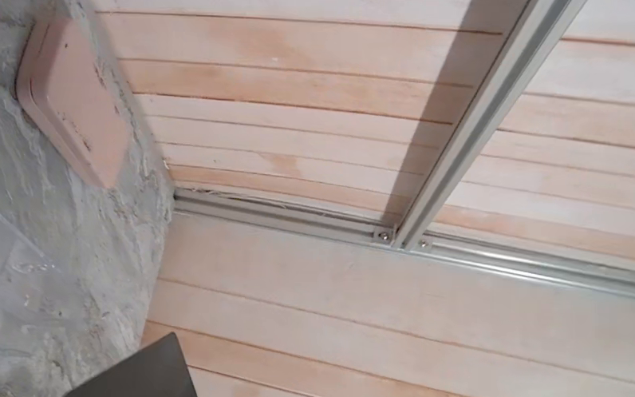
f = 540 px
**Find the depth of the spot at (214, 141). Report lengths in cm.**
75

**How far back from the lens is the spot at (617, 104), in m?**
0.60

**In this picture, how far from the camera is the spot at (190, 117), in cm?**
70

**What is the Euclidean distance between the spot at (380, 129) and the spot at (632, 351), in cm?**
53

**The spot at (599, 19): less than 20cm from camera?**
No.

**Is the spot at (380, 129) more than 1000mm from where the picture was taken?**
No.

